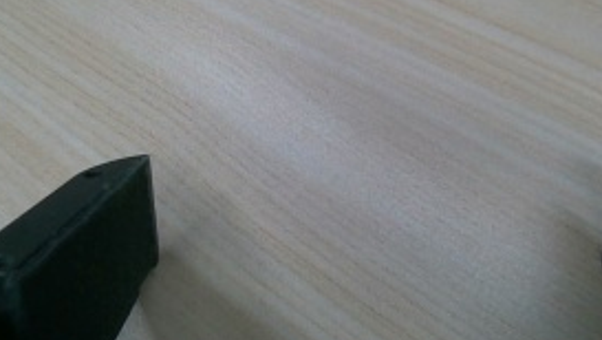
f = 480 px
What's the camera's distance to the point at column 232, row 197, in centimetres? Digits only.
10.6

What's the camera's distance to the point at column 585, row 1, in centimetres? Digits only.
12.3

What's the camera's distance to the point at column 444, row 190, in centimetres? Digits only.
10.3

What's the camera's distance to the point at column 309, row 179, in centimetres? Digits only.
10.7

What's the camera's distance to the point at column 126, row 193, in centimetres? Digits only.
7.3

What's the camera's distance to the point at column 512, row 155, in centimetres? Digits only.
10.6

